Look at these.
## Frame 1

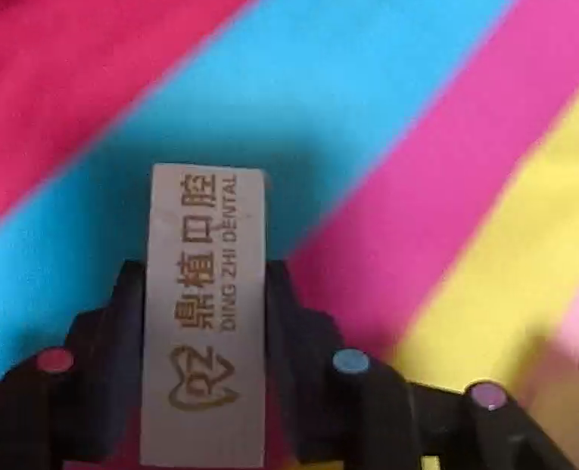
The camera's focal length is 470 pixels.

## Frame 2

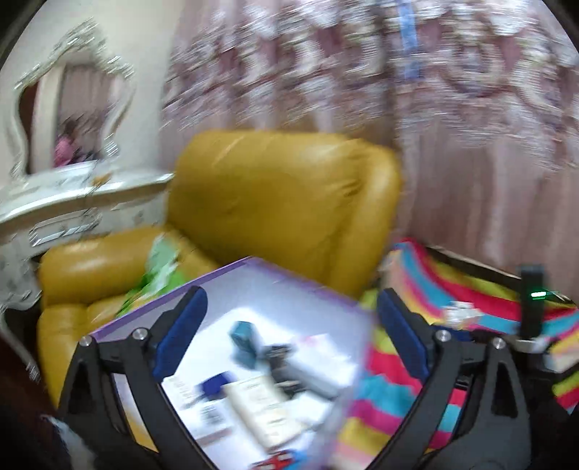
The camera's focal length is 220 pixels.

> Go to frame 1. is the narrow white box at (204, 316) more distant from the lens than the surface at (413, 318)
No.
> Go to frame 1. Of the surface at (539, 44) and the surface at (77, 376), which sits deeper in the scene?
surface at (539, 44)
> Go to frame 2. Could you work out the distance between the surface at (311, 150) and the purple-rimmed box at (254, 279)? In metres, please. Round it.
0.27
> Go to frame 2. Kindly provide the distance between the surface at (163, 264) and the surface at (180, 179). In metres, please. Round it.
0.26
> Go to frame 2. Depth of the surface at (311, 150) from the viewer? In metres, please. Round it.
0.43
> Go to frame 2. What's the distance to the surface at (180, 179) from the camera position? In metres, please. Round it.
0.61
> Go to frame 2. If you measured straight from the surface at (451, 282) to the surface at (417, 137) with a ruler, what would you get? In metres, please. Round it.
0.42
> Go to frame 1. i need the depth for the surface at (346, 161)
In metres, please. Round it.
0.13
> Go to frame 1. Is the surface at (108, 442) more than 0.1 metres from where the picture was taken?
No.
